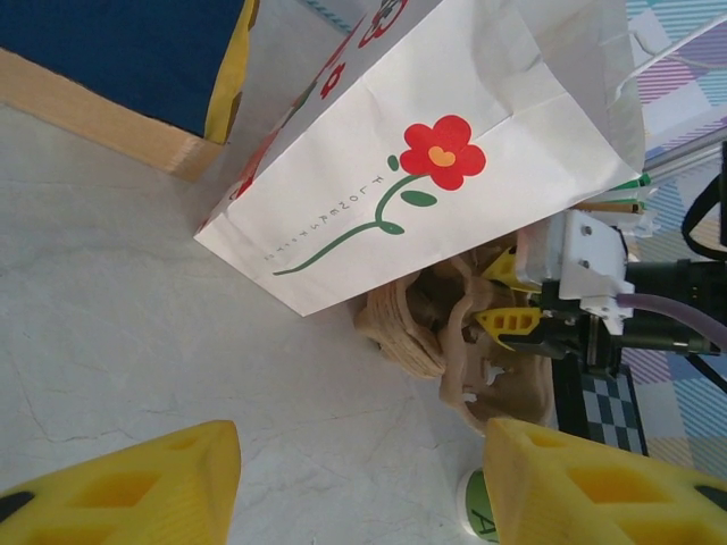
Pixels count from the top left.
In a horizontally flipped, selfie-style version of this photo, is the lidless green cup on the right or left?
left
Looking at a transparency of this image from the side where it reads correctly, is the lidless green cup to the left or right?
right
